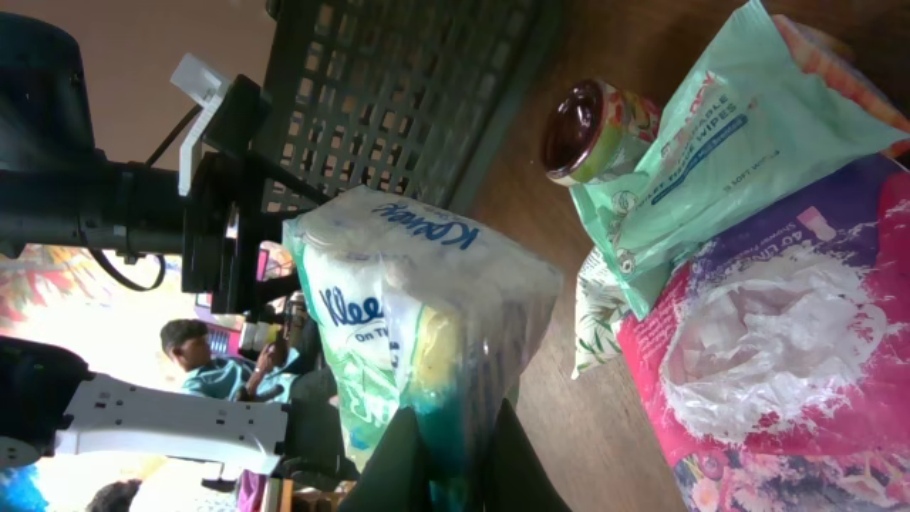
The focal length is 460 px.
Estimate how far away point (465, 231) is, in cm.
10.5
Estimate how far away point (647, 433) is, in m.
0.278
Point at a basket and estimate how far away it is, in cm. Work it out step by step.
Position in the image: (400, 76)
Endpoints: (266, 76), (517, 108)
Size in the image = √((517 − 266)² + (108 − 76)²) = 253 px
Physical size ≈ 27.8 cm
Distance = focal length × physical size / size in the image = 460 × 27.8 / 253 = 50.5 cm
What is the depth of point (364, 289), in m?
0.096
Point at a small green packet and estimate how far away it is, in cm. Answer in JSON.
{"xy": [762, 130], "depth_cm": 17.1}
